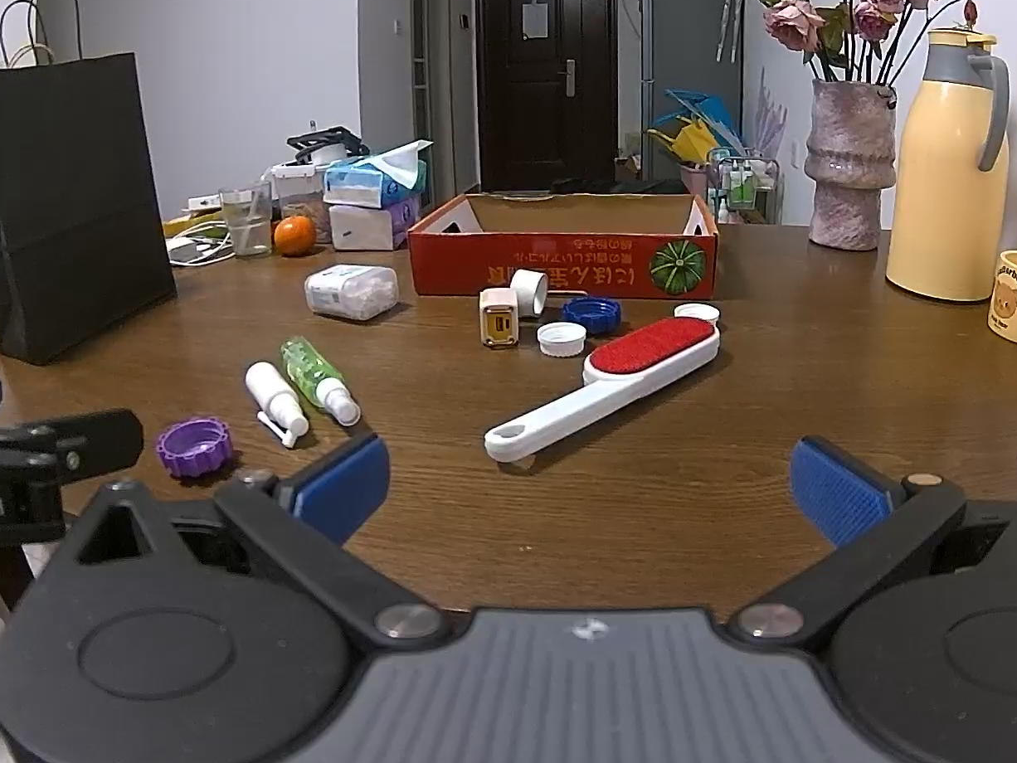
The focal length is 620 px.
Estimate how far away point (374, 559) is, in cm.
28.6
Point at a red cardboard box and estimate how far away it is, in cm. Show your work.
Pixel: (597, 244)
Endpoints: (408, 244), (716, 247)
Span in pixels = √((716 − 408)² + (247 − 244)²) = 308 px
True span ≈ 32.5 cm
Depth = focal length × true span / span in pixels = 620 × 32.5 / 308 = 65.4 cm
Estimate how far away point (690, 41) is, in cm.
315.8
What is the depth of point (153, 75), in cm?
282.3
